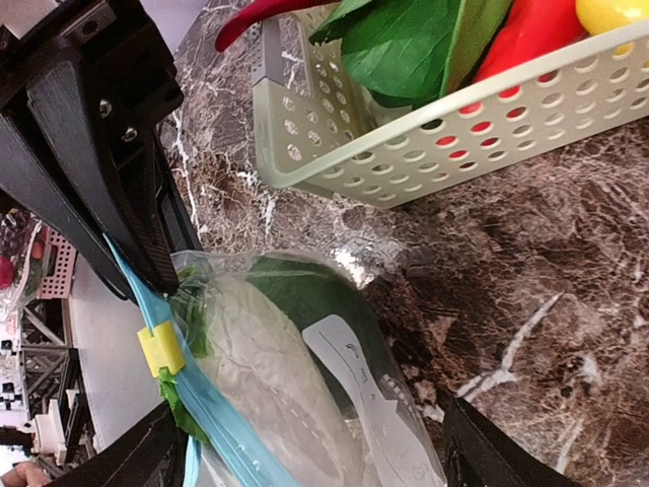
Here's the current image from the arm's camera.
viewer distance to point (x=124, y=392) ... 41.1 cm.
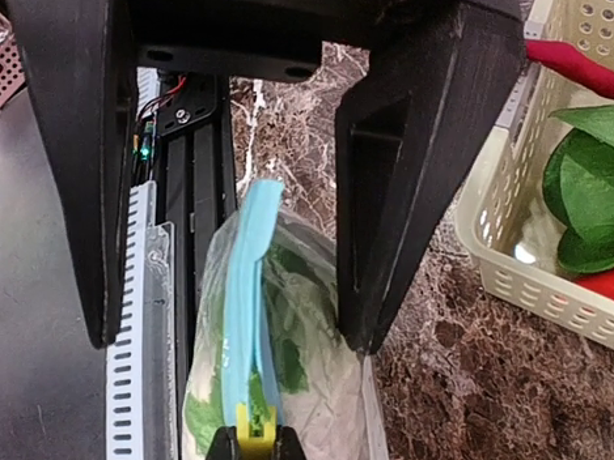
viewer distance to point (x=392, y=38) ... 10.2 cm.
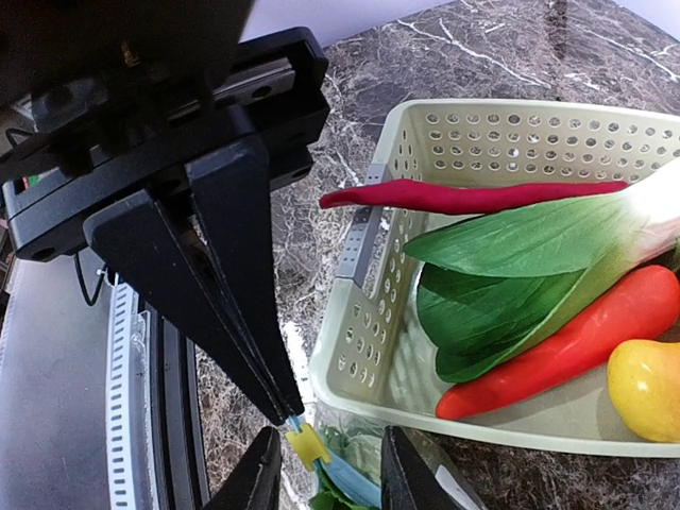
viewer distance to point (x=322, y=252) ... 31.0 cm.
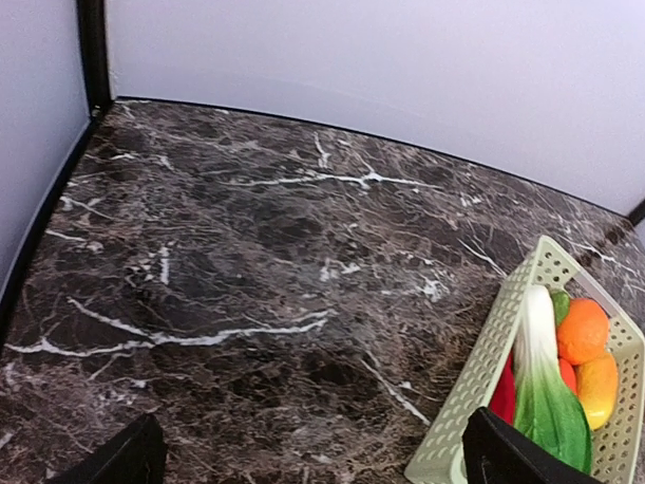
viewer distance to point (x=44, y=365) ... 21.5 cm.
